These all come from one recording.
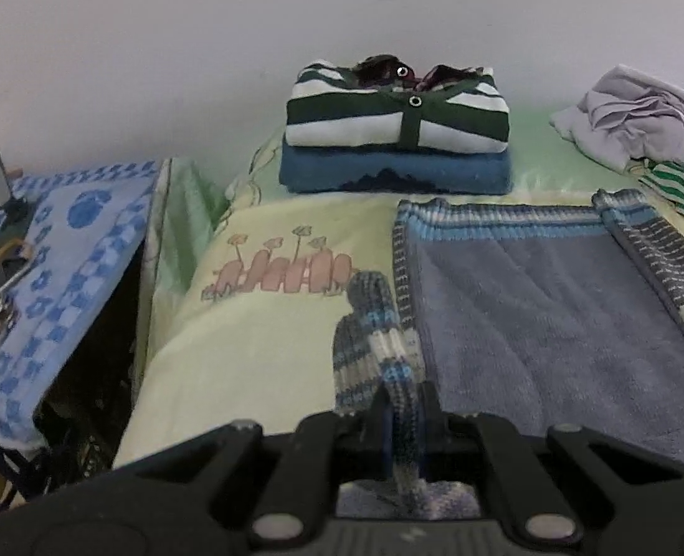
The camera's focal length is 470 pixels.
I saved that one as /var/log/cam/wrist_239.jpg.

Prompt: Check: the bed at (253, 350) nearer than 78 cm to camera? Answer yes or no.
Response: yes

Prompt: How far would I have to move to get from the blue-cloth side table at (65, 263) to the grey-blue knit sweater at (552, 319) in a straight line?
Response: 48.1 cm

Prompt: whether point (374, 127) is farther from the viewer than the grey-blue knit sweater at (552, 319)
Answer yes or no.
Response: yes

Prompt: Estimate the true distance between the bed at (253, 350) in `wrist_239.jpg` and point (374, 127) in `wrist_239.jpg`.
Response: 22.6 cm

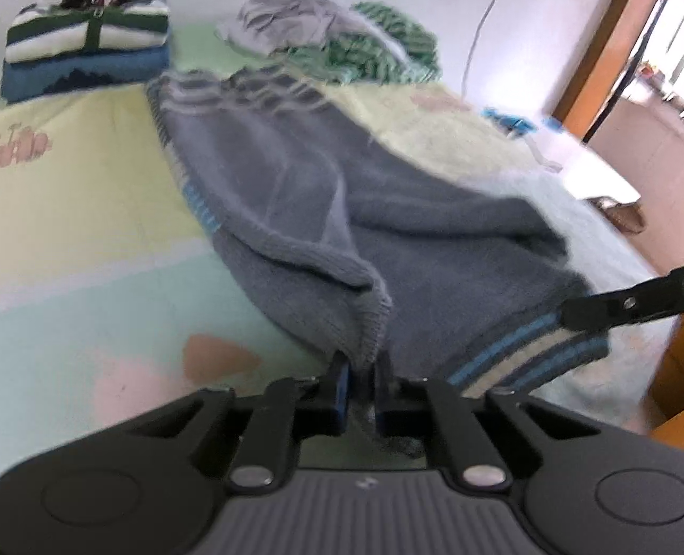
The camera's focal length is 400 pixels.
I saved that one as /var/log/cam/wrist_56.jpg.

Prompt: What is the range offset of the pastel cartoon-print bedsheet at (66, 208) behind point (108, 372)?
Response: 6.6 cm

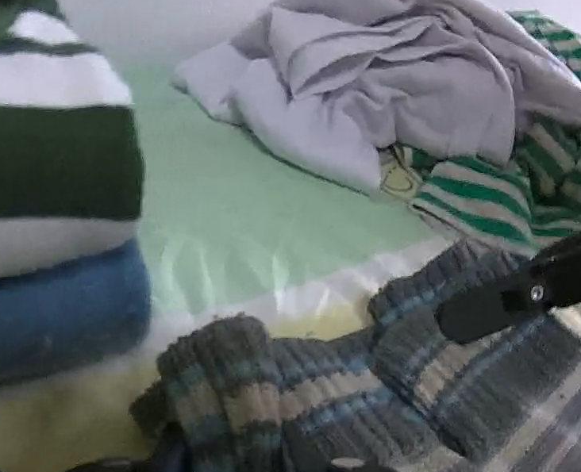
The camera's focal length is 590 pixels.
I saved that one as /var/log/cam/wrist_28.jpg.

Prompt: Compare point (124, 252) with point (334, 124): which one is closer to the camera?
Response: point (124, 252)

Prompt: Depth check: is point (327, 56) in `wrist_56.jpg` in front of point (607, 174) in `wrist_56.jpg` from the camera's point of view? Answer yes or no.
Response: yes

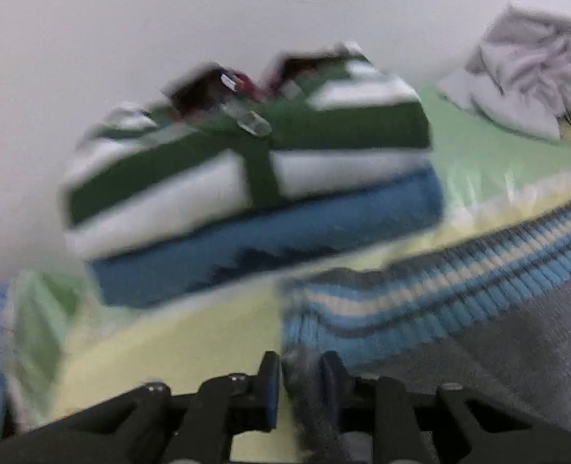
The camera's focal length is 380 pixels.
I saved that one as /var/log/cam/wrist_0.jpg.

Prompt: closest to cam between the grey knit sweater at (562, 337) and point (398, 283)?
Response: the grey knit sweater at (562, 337)

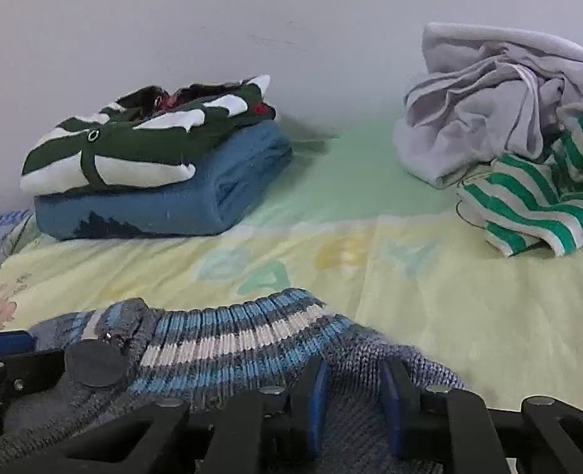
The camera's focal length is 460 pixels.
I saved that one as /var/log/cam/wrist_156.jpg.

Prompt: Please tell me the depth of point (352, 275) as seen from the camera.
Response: 27.7 cm

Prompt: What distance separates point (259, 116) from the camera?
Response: 43.7 cm

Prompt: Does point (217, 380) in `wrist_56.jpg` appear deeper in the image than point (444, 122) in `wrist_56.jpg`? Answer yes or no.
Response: no

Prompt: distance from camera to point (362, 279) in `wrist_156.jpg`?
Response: 27.0 cm

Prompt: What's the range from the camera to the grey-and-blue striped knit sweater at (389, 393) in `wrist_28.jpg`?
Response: 19.5 cm

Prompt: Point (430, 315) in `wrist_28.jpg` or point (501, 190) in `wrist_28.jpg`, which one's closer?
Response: point (430, 315) in `wrist_28.jpg`

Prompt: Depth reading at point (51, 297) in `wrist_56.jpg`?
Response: 20.3 cm

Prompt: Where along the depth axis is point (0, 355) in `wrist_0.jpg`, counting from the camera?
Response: 28.6 cm

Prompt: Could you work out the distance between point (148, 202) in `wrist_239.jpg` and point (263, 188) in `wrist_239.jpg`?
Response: 15.9 cm

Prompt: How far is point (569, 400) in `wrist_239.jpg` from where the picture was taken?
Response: 25.3 cm

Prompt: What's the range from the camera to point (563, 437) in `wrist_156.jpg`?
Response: 6.5 cm

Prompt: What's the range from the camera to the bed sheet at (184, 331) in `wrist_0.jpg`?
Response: 22.6 cm

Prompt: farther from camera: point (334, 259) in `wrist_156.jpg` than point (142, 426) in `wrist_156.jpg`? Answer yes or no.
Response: yes

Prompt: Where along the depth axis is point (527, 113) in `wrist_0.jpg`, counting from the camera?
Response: 29.2 cm

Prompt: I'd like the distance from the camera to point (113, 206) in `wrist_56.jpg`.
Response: 26.8 cm

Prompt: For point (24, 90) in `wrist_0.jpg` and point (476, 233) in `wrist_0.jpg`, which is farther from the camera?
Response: point (24, 90) in `wrist_0.jpg`

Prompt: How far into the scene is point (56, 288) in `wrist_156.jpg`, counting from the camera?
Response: 35.9 cm

